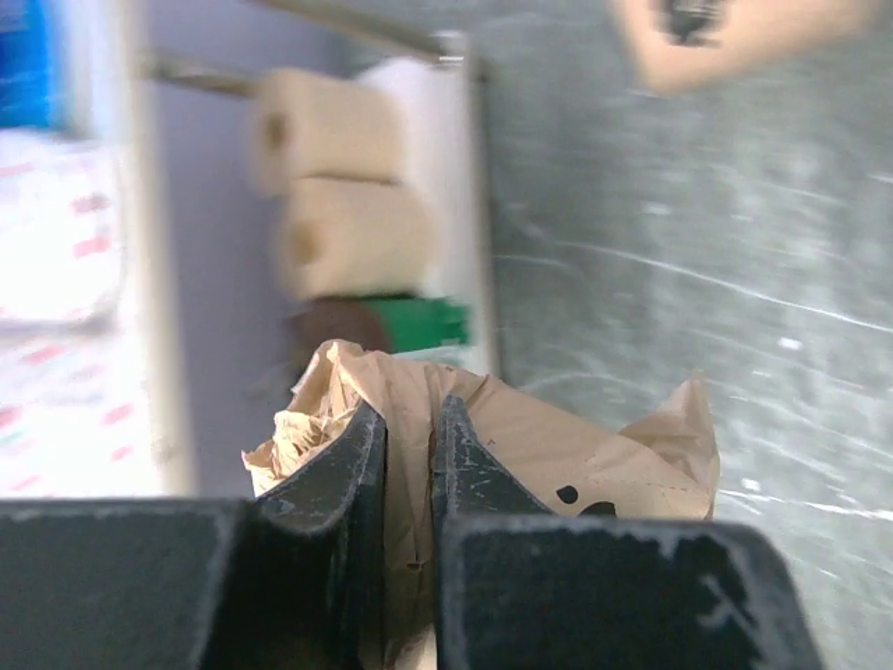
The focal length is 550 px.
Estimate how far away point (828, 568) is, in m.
0.386
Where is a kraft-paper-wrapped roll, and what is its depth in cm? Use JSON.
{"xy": [317, 126], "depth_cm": 47.9}
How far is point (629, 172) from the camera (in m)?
0.454
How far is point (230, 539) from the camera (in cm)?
4.0
